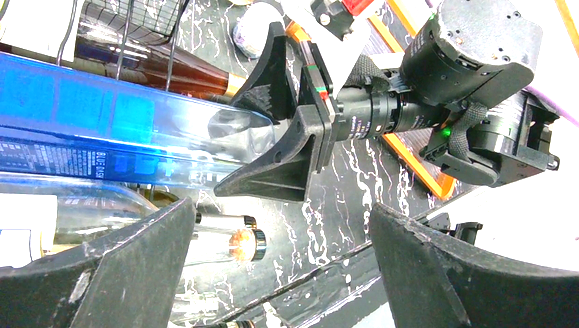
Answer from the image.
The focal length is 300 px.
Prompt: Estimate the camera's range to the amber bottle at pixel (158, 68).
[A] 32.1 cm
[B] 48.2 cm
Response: A

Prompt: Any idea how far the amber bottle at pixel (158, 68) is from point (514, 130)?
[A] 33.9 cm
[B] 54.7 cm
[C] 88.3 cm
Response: A

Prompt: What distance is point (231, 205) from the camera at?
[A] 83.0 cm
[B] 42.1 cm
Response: B

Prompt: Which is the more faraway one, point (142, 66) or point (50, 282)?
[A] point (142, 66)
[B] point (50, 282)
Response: A

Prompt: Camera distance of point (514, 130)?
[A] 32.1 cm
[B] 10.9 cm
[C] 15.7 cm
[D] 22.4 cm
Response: D

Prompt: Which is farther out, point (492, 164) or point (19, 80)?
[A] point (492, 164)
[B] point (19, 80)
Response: A

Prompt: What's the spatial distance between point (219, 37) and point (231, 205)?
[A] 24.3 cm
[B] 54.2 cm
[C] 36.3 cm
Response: A

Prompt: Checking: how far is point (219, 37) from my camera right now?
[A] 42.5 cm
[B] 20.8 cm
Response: A

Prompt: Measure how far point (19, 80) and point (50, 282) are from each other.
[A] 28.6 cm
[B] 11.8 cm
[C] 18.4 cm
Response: C

